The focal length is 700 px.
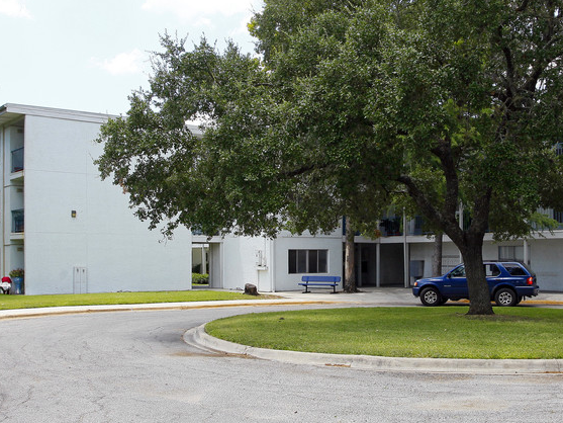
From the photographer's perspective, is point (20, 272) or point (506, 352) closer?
point (506, 352)

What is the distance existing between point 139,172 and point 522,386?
38.6ft

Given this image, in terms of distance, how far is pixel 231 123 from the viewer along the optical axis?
49.6 feet

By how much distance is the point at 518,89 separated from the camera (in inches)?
625

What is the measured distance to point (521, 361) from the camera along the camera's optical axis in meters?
10.2

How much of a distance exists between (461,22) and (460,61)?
0.87 metres

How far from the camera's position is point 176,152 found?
17.8 metres

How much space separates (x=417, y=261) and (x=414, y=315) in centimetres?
2395

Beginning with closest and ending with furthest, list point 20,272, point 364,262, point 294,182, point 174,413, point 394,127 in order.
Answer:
point 174,413 → point 394,127 → point 294,182 → point 20,272 → point 364,262

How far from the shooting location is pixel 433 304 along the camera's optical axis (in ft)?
85.0

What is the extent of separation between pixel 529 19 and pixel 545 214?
20.8m

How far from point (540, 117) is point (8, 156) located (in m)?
30.4

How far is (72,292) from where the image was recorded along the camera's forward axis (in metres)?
36.2

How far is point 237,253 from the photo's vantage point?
39.9 m

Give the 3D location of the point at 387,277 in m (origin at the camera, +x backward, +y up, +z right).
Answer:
(-44.55, -4.23, 6.81)

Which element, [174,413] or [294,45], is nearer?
[174,413]

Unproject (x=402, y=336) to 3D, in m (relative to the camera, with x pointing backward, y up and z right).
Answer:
(-13.43, -2.41, 2.35)

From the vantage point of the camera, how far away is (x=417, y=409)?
7617 millimetres

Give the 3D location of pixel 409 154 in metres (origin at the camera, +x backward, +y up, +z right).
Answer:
(-14.54, 1.19, 2.69)

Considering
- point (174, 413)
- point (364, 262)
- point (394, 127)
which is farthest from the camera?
point (364, 262)

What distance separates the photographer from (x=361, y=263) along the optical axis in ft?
144

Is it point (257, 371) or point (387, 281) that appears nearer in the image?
point (257, 371)

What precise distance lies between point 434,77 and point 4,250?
2941cm
